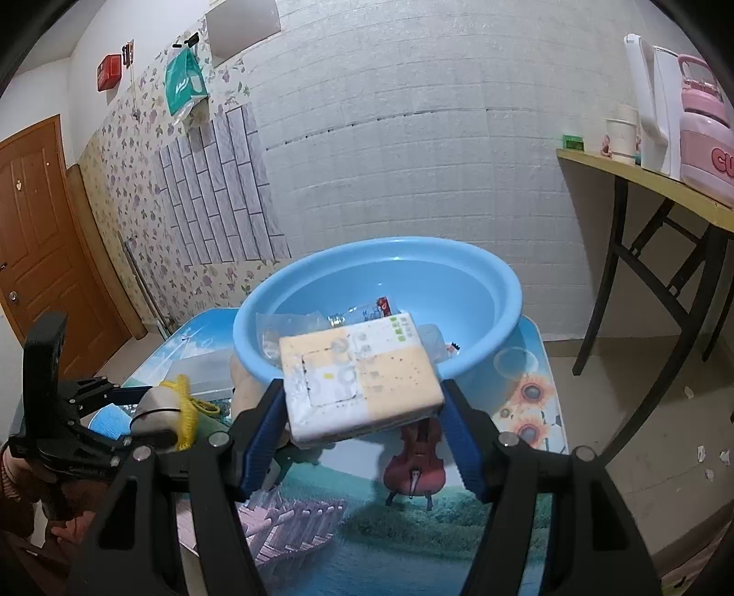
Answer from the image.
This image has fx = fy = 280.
1. For this image, is the camera closer to the point at (x=137, y=298) or not, when compared with the point at (x=146, y=173)?
No.
2. Where in the image do you see a flat cream packet, and how far from the camera (in cm)?
(x=360, y=374), 11.0 centimeters
3. Can you tell how far the picture-printed table at (x=528, y=413) is from the camera?
Around 20.2 centimeters.
4. Does the point at (x=532, y=207) appear closer to the camera than the point at (x=143, y=346) in this picture?
Yes.
5. Give the depth of the blue basin at (x=376, y=294) relative to the camera.
Around 35.2 centimeters.
